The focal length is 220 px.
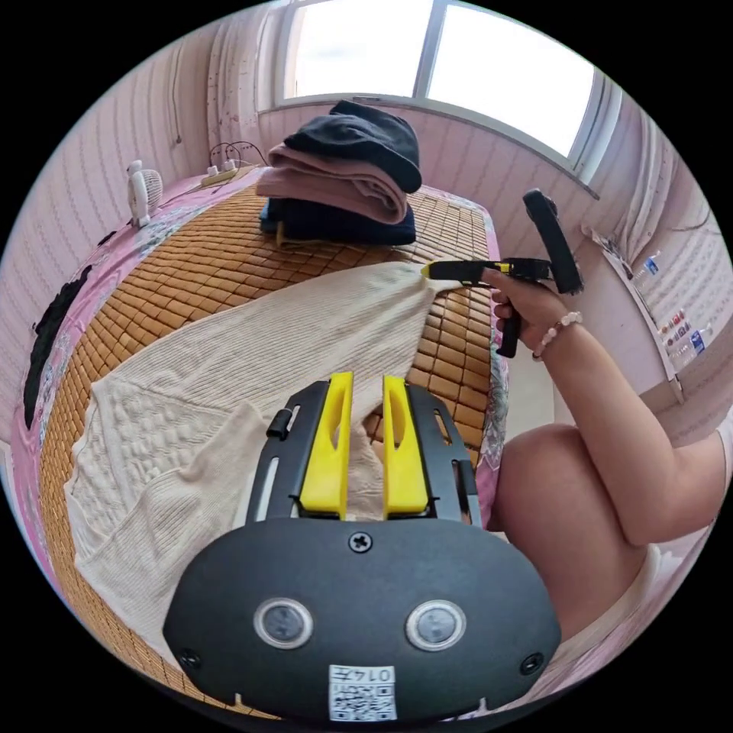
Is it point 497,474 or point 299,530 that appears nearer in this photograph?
point 299,530

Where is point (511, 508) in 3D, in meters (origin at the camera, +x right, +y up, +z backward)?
(0.178, -0.168, -0.200)

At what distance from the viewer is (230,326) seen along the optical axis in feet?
0.861

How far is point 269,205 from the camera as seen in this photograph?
32.8cm

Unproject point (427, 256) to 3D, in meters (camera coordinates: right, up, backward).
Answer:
(0.119, 0.239, -0.392)

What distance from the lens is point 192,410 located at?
20.2cm

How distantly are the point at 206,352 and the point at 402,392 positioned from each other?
27.2 centimetres

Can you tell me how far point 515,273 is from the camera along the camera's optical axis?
0.676 feet

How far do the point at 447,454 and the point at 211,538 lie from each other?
9.66 inches

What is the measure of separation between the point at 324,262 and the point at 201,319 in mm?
229

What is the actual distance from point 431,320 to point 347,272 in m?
0.158

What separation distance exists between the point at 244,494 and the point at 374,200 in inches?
18.09

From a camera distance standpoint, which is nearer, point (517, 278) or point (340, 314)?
point (517, 278)

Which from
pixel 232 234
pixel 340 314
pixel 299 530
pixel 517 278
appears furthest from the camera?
pixel 232 234

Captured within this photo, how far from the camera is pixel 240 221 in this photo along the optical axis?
1.384 ft

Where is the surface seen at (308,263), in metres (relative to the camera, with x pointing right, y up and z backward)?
(-0.107, 0.195, -0.345)

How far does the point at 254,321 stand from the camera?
0.266 metres

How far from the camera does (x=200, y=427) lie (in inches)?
7.65

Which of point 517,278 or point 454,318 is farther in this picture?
point 454,318

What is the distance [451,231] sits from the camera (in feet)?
1.533

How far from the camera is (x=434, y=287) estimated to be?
33.6cm

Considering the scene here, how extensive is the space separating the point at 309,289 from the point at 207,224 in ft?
1.630

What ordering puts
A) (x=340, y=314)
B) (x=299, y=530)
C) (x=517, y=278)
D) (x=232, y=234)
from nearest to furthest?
(x=299, y=530), (x=517, y=278), (x=340, y=314), (x=232, y=234)
